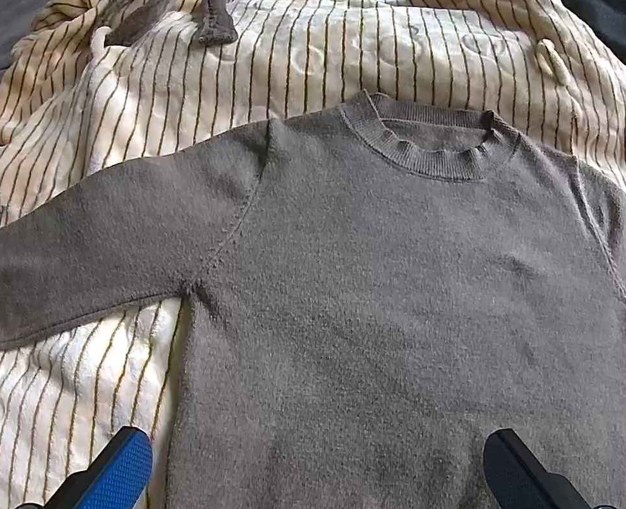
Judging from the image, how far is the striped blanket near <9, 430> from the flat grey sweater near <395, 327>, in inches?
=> That's roughly 12.5 inches.
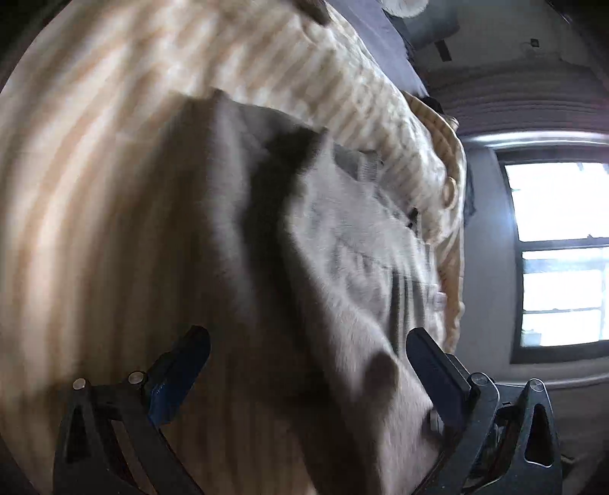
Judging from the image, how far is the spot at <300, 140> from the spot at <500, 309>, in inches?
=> That's roughly 60.3 inches.
